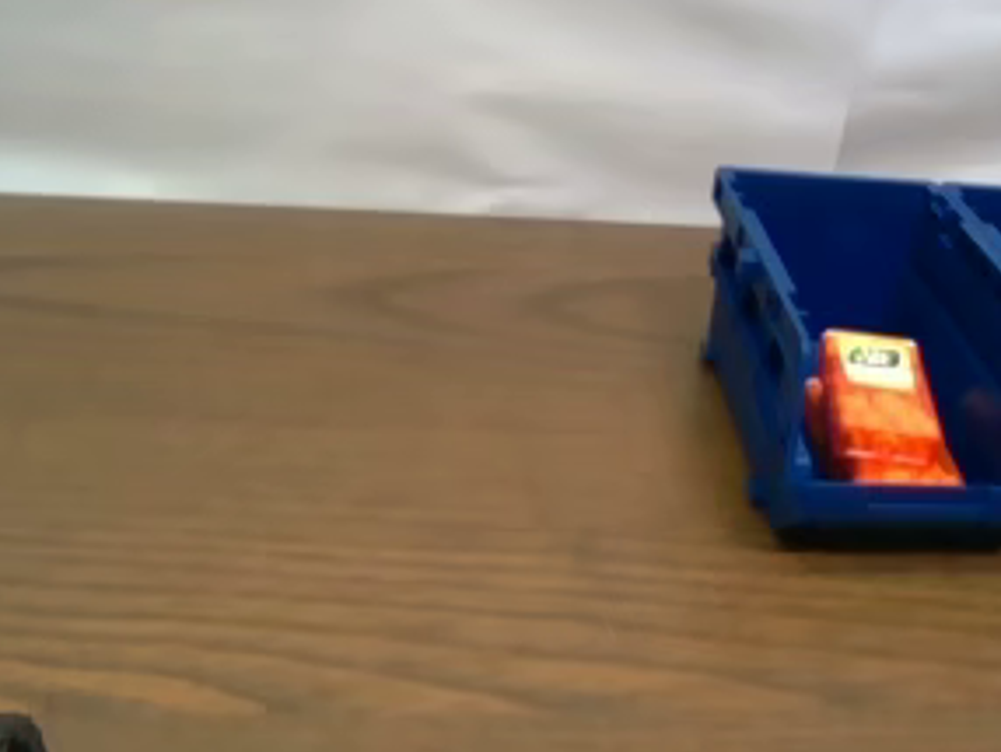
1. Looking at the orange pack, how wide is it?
4.4 centimetres
